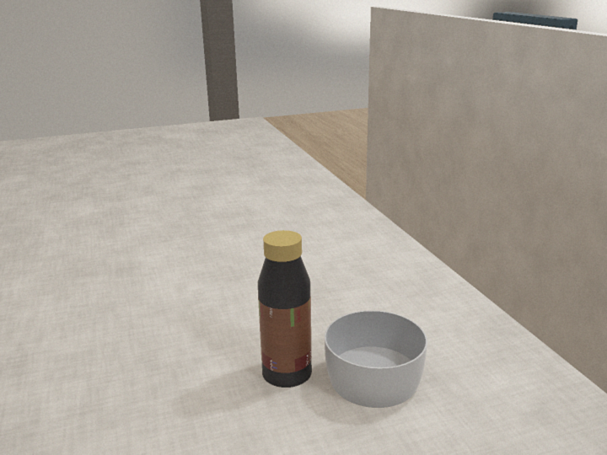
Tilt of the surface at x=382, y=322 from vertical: 2 degrees
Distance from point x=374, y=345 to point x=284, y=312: 111 mm
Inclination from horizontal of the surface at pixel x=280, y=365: 90 degrees
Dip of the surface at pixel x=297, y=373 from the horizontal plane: 89 degrees
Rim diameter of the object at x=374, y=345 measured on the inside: 81 mm
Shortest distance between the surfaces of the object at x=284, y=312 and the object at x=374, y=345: 12 mm
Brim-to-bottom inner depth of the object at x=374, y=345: 35 mm
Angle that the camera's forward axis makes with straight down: 66 degrees
